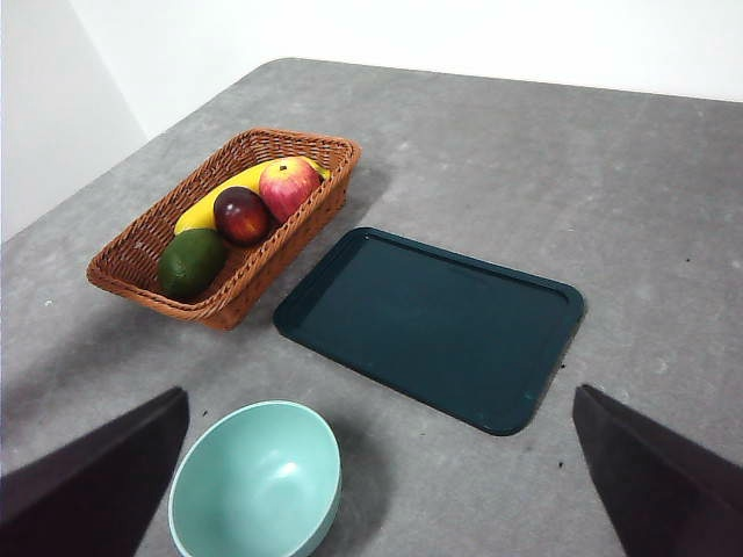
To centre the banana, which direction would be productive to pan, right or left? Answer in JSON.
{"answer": "left"}

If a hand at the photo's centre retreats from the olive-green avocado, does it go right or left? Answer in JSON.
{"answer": "right"}

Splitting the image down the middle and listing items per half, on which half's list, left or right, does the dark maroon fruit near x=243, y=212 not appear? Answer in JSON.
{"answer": "right"}

